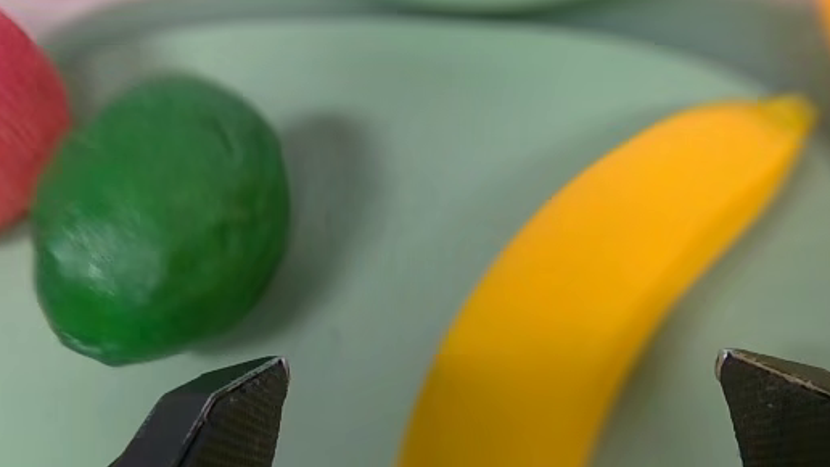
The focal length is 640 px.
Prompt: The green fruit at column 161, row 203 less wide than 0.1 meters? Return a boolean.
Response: True

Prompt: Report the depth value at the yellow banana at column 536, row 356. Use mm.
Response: Somewhere near 122 millimeters.

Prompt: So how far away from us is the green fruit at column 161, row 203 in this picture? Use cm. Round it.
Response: That's 13 centimeters.

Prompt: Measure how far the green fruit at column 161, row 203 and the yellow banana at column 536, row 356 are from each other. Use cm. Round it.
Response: About 9 centimeters apart.

